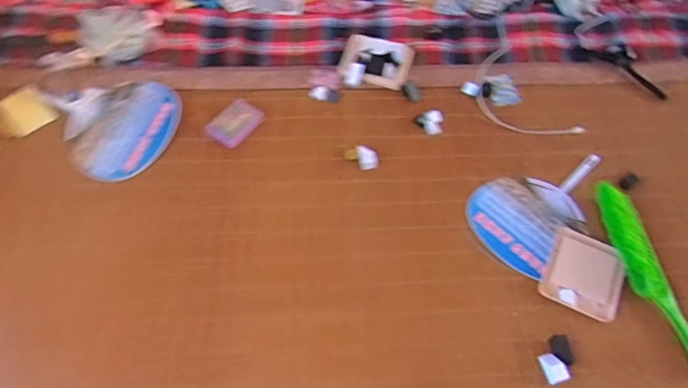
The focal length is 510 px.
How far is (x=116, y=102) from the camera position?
1095 mm

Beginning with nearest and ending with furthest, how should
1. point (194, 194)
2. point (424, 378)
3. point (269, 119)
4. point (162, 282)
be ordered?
point (424, 378) → point (162, 282) → point (194, 194) → point (269, 119)

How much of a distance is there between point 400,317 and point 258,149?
1.432ft

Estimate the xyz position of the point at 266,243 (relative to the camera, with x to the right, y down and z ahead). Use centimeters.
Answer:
(-14.3, 9.1, 95.2)

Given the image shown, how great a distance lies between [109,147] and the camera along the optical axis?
3.450ft

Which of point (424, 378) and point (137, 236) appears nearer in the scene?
point (424, 378)

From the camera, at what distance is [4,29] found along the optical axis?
1195 millimetres

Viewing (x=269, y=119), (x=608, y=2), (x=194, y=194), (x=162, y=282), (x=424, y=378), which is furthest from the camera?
(x=608, y=2)

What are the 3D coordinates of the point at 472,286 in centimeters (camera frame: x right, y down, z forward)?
(22.8, 16.5, 91.2)

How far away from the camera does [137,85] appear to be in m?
1.112

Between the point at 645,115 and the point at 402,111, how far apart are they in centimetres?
51.8

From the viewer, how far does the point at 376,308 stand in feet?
2.904

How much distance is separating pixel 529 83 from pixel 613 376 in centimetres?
63.6

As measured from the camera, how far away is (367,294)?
0.901m

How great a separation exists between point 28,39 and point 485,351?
117.7 cm

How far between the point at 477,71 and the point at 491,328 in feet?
1.958

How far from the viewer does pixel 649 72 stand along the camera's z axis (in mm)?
1148

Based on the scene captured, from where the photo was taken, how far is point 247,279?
91.3 centimetres

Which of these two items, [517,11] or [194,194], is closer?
[194,194]

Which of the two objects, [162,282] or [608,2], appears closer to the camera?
[162,282]

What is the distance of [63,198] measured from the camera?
3.217 feet

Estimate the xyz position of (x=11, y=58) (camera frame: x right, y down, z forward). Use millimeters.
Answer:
(-734, -299, 1153)

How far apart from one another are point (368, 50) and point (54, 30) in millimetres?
721
